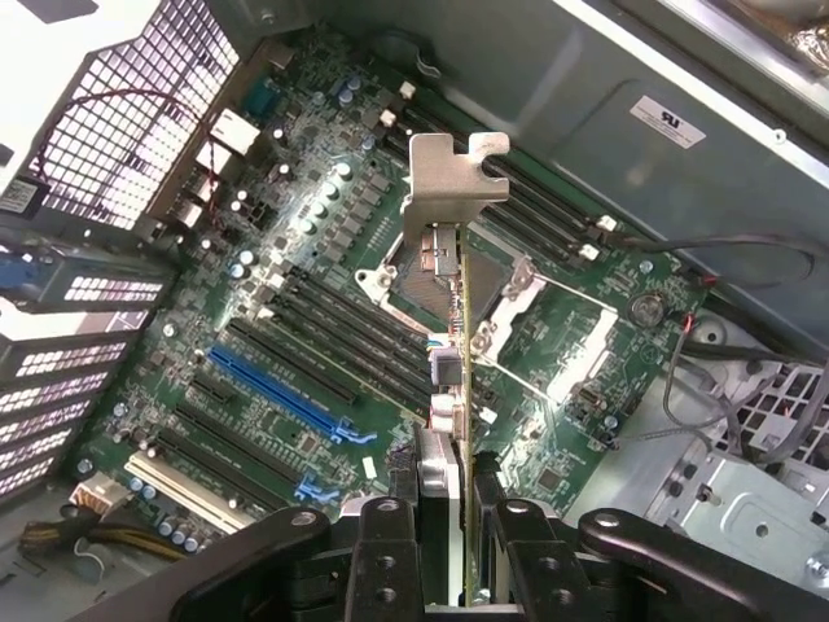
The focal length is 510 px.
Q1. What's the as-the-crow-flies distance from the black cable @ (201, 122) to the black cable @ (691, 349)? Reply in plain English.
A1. Roughly 12.9 in in a straight line.

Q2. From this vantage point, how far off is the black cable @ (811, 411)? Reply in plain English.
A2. It's about 9.5 in away.

